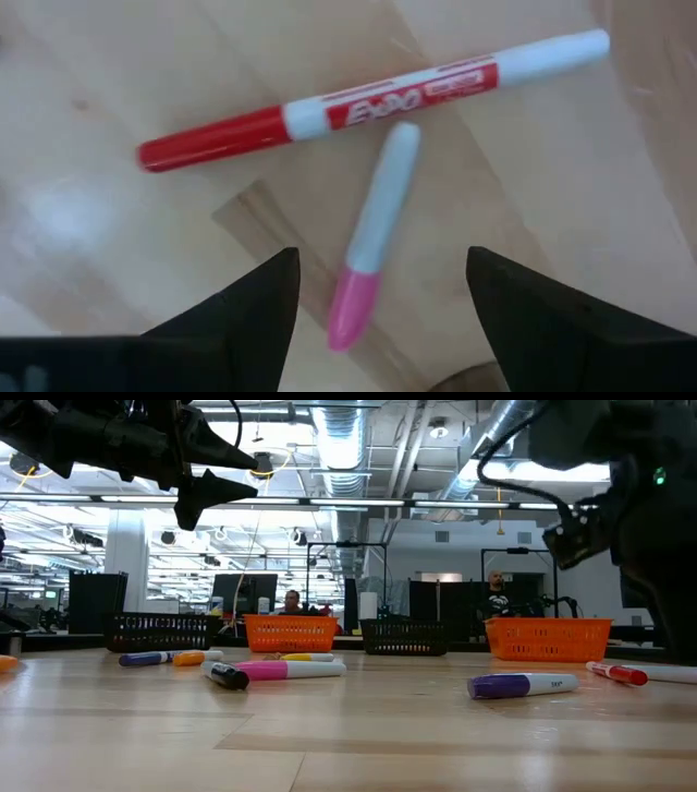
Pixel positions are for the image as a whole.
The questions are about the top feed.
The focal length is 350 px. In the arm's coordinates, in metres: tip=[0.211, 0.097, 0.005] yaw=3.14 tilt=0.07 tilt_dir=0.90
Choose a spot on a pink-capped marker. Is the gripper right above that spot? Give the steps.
Pink-capped marker: pixel (376, 233)
Spot straight below the gripper: (382, 240)
Gap right in the image ≈ -0.002 m
Gap up in the image ≈ 0.002 m
Image right, in the arm's axes = (cos(yaw), sin(yaw)) = (cos(3.14), sin(3.14)) = (-1.000, 0.002)
Image up, in the arm's axes = (-sin(yaw), cos(yaw)) = (-0.002, -1.000)
Move = gap right * image right + gap up * image up = -0.002 * (-1.000, 0.002) + 0.002 * (-0.002, -1.000) = (0.002, -0.002) m
New position = tip + move = (0.211, 0.097) + (0.002, -0.002) = (0.213, 0.095) m
Distance to move = sqrt(0.002^2 + (-0.002)^2) = 0.003 m
Lined up (within 0.02 m)? 0.003 < 0.02, so yes
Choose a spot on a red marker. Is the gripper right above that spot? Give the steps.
Red marker: pixel (328, 113)
Spot straight below the gripper: (382, 240)
Gap right in the image ≈ -0.017 m
Gap up in the image ≈ 0.042 m
Image right, in the arm's axes = (cos(yaw), sin(yaw)) = (cos(3.14), sin(3.14)) = (-1.000, 0.002)
Image up, in the arm's axes = (-sin(yaw), cos(yaw)) = (-0.002, -1.000)
Move = gap right * image right + gap up * image up = -0.017 * (-1.000, 0.002) + 0.042 * (-0.002, -1.000) = (0.017, -0.042) m
New position = tip + move = (0.211, 0.097) + (0.017, -0.042) = (0.228, 0.055) m
Distance to move = sqrt(0.017^2 + (-0.042)^2) = 0.045 m
Lined up (within 0.02 m)? 0.045 >= 0.02, so no
